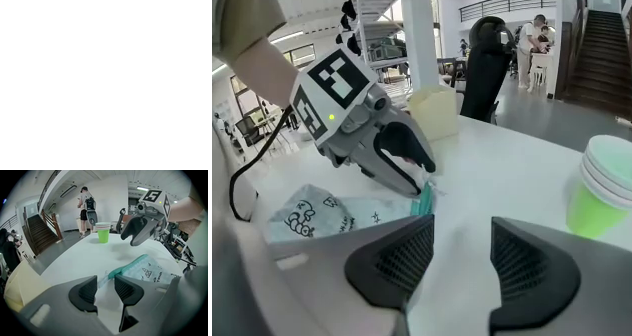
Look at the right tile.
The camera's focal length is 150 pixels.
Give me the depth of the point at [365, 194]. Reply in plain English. About 25.0 cm.
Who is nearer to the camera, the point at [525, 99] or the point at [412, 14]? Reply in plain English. Going with the point at [412, 14].
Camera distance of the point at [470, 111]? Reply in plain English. I'd say 68.0 cm.
